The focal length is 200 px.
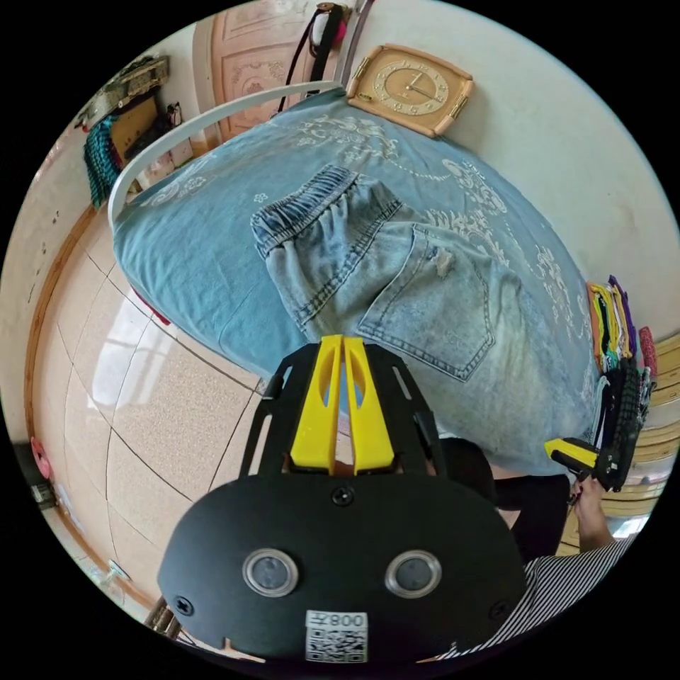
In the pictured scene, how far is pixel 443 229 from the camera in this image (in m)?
0.26

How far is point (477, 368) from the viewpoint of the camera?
25.3cm

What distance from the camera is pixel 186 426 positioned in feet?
2.22

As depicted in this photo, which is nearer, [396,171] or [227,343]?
[227,343]

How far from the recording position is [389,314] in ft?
0.75

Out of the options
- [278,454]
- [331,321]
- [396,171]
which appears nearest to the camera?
[278,454]

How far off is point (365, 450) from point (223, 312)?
0.24 m

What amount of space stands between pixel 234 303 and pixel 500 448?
1.485 feet

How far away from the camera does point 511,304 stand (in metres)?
0.29

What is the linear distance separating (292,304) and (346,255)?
83 millimetres

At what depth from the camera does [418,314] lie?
23.8cm

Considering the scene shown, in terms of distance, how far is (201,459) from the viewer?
2.196 ft

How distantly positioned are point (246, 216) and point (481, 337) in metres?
0.41

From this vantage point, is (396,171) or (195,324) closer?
(195,324)

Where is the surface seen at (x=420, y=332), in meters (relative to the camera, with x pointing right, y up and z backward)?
(0.095, 0.018, -0.237)

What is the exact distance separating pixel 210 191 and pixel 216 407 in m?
0.78

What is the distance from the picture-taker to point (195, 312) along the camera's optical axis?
0.22 m

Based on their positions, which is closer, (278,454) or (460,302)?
(278,454)

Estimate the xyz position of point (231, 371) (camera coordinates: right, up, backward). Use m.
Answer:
(-0.473, -0.104, -0.756)

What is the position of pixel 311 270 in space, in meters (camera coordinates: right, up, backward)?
(-0.035, 0.082, -0.205)

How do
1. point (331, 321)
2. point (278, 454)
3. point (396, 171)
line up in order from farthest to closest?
point (396, 171) > point (331, 321) > point (278, 454)

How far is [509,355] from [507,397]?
73 mm

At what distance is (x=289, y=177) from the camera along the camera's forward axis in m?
0.28
